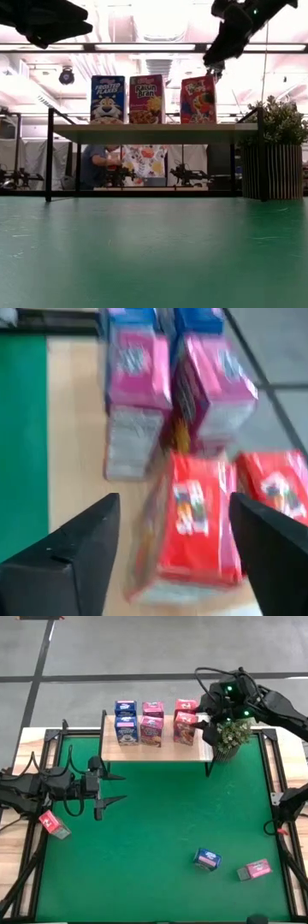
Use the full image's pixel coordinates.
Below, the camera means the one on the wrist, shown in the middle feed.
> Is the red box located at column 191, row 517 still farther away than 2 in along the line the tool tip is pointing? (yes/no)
No
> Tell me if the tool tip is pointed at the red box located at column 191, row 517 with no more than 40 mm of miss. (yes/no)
Yes
